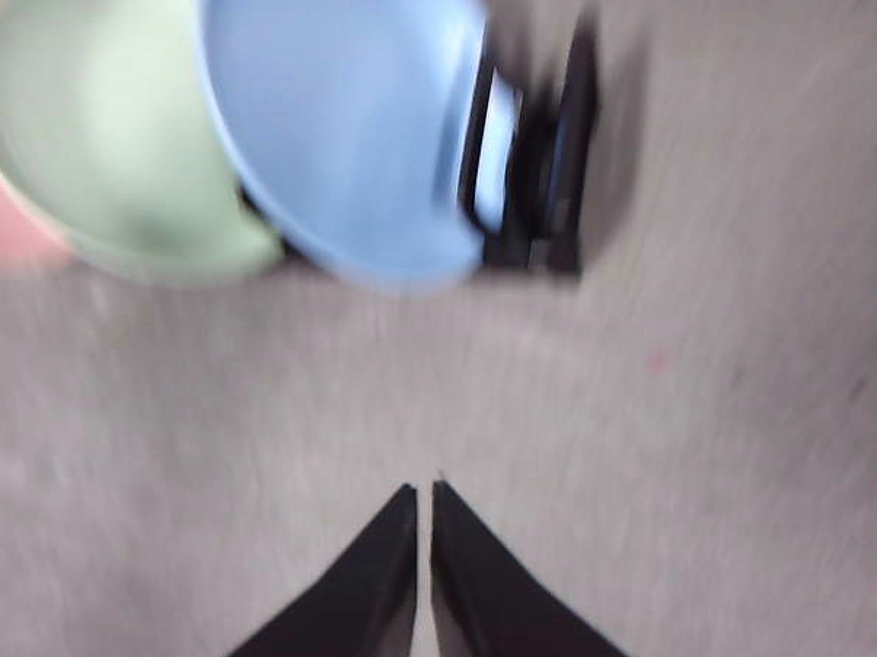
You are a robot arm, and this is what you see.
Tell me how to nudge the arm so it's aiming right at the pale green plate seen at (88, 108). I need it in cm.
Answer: Left by 18.6 centimeters; up by 6.3 centimeters.
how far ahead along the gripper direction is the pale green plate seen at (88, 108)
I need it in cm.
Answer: 28.6 centimeters.
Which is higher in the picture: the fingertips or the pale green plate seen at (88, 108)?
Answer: The pale green plate seen at (88, 108).
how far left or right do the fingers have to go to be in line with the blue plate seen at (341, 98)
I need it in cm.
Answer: Left by 4.2 centimeters.
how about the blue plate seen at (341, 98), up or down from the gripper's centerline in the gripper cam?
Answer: Up.
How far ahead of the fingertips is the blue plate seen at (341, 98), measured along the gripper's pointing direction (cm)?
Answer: 26.3 centimeters.
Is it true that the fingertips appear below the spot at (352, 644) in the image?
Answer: No.
